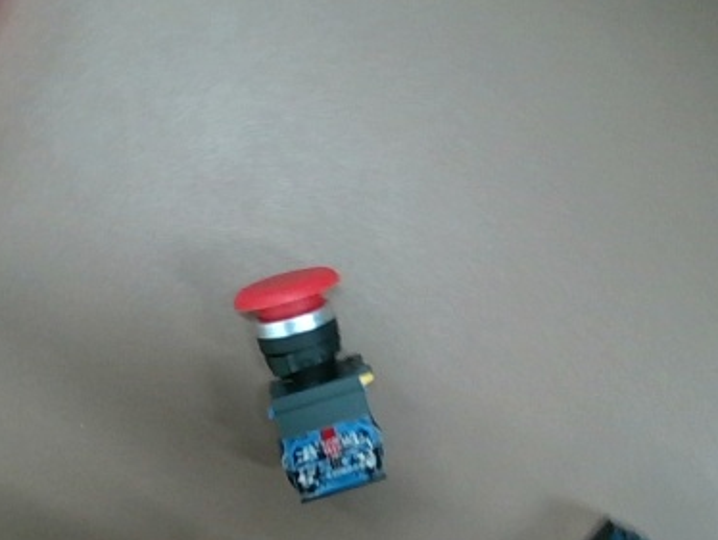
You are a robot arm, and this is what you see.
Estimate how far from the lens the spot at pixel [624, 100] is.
29.8cm.
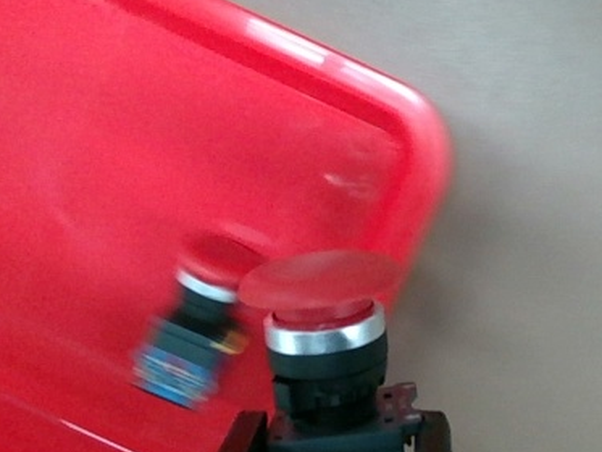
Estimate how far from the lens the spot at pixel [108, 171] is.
32.2cm.
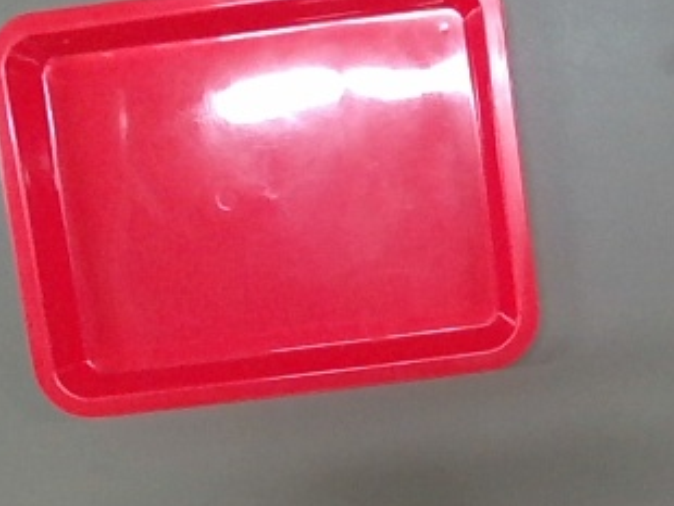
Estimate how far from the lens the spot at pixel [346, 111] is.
56.3cm.
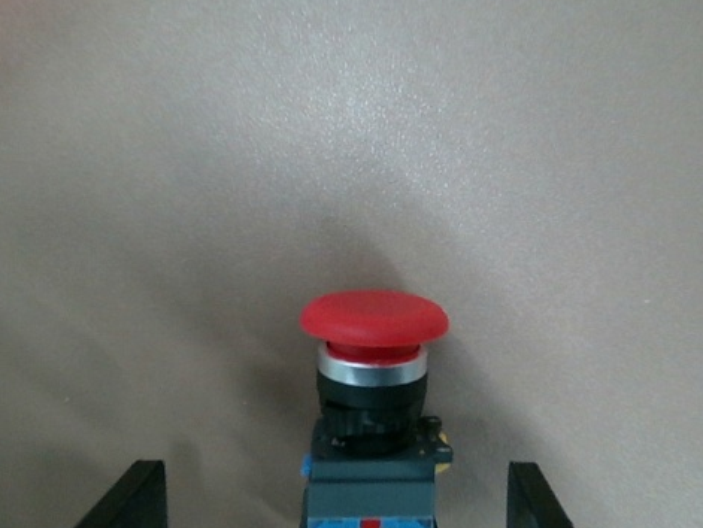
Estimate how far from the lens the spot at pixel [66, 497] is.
17.4cm.
